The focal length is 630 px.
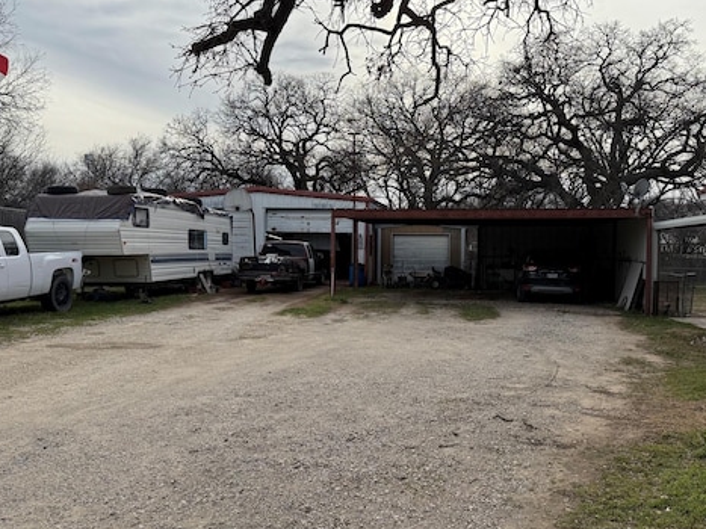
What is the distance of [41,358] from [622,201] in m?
24.8

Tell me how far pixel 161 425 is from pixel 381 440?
6.48ft

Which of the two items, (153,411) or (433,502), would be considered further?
(153,411)

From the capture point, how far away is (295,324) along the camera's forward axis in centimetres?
1289

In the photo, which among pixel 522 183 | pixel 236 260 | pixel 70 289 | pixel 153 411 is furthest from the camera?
pixel 522 183

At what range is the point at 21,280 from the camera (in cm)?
1266

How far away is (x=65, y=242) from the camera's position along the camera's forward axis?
15.3 meters

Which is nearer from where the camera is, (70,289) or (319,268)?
(70,289)

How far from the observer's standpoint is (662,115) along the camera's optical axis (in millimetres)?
25999

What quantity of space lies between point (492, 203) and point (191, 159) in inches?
842

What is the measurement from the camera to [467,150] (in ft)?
97.5

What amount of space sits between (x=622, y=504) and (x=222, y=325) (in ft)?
32.0

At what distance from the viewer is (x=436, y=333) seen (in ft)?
38.4

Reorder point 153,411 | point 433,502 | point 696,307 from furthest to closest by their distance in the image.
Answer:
point 696,307
point 153,411
point 433,502

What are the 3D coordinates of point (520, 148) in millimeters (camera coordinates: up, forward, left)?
(5144, 27843, -7482)

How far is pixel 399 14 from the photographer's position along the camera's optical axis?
715cm

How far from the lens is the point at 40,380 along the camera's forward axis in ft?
24.7

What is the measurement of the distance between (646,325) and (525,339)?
373cm

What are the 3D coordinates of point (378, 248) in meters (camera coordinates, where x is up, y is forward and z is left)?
(0.65, 26.03, -1.08)

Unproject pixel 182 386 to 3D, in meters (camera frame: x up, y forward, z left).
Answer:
(-1.38, 7.15, 1.92)

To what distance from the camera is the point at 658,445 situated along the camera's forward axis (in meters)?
4.86

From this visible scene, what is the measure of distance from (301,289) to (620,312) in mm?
10160
